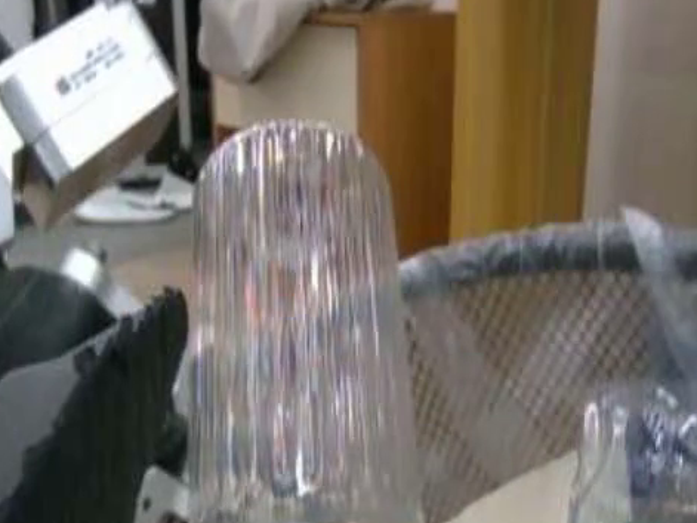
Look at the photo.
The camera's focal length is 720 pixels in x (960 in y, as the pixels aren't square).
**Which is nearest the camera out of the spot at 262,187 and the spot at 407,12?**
The spot at 262,187.

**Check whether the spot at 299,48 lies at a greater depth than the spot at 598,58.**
No.

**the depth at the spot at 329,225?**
17.2cm.

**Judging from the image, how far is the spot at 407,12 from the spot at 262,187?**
104.3cm.

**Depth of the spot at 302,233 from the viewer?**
17.0cm.

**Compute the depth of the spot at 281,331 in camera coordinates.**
16.2cm.

